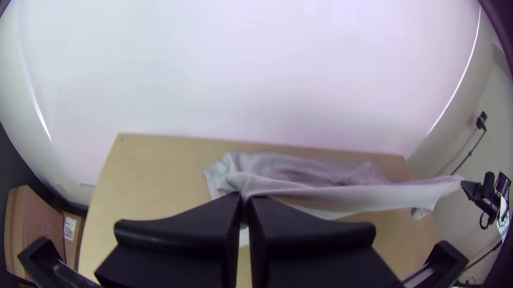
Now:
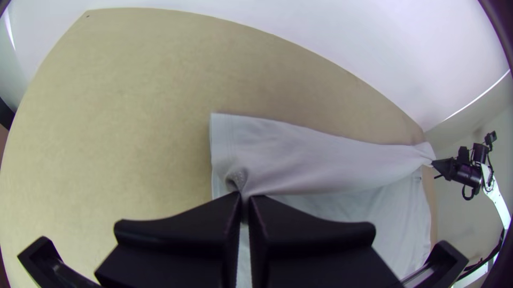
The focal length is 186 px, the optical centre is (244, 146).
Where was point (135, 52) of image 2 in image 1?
[167, 172]
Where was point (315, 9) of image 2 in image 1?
[270, 117]
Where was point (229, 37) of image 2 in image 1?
[218, 153]
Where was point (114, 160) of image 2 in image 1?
hidden
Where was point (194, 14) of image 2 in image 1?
[194, 138]
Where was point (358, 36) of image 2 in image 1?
[308, 120]
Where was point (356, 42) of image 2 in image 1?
[308, 125]
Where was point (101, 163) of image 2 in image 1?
hidden
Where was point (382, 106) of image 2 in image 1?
[345, 162]
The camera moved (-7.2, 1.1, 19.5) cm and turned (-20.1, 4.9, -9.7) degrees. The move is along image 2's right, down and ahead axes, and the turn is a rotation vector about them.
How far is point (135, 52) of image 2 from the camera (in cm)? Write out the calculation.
In image 1: (167, 172)
Lens distortion: too large to triangulate
Depth: about 18.6 cm
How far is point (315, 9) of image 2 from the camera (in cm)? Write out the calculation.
In image 1: (270, 117)
Lens distortion: too large to triangulate
Depth: about 24.3 cm
